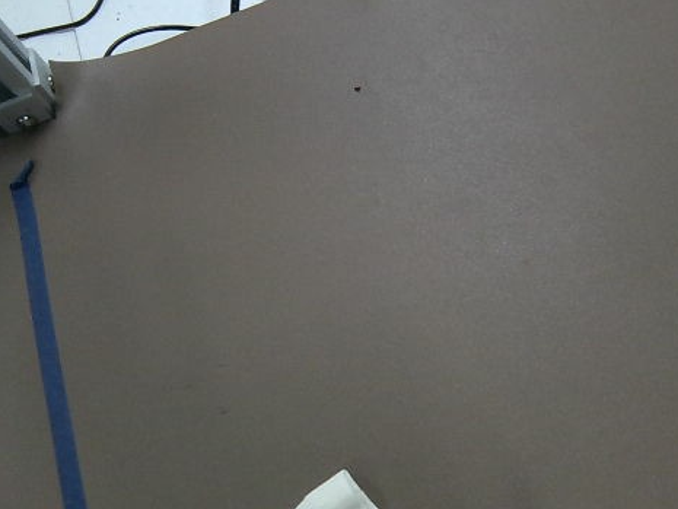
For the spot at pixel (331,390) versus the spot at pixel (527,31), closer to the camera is the spot at pixel (331,390).
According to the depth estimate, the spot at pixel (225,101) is 0.365 m from the camera.
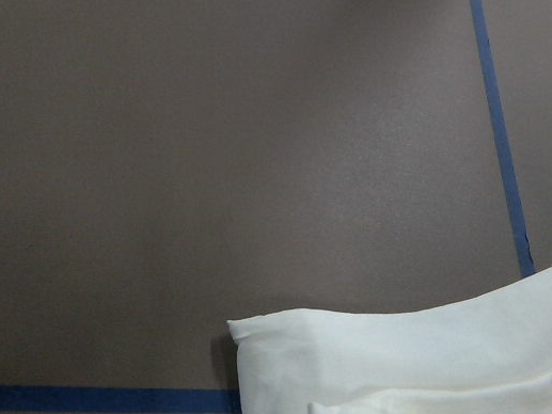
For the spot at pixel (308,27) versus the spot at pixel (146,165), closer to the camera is the spot at pixel (146,165).
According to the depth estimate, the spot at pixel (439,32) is 0.342 m from the camera.
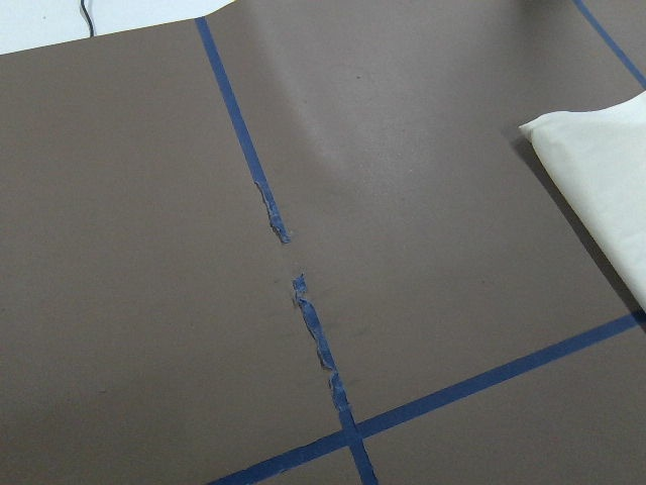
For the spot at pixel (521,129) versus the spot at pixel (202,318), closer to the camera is the spot at pixel (202,318).
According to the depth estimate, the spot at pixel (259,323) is 0.333 m from the camera.
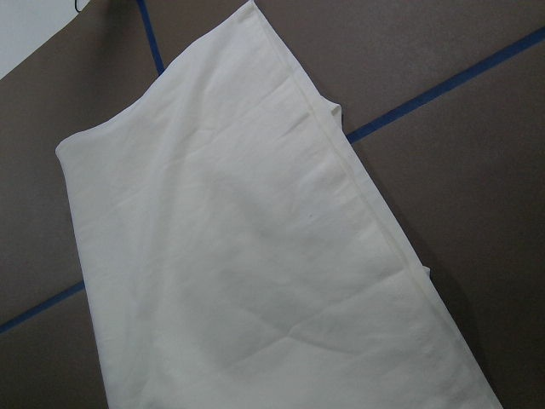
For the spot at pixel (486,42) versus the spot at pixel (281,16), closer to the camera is the spot at pixel (486,42).
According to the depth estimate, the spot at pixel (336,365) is 0.312 m from the camera.
